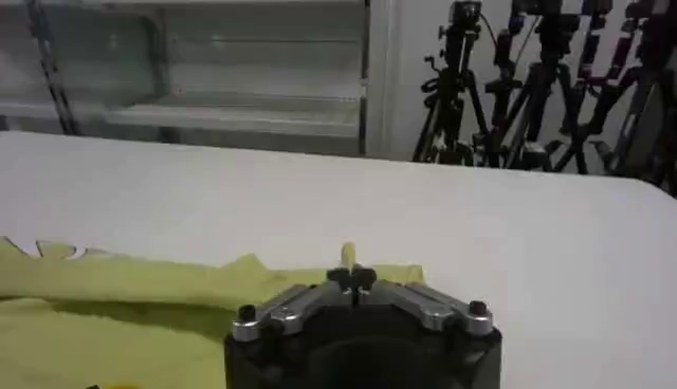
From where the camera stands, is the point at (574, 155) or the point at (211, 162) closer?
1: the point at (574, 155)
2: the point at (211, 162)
2: the point at (211, 162)
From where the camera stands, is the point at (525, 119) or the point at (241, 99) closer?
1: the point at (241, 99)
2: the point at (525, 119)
2: the point at (525, 119)
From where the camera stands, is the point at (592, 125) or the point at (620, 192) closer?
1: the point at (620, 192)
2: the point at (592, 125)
1: the point at (620, 192)
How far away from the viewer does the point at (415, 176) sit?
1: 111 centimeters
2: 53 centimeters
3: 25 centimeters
2: 53 centimeters
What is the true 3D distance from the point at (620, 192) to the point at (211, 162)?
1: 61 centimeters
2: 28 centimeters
1: 61 centimeters
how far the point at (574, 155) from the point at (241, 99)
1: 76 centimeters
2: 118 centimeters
2: 118 centimeters
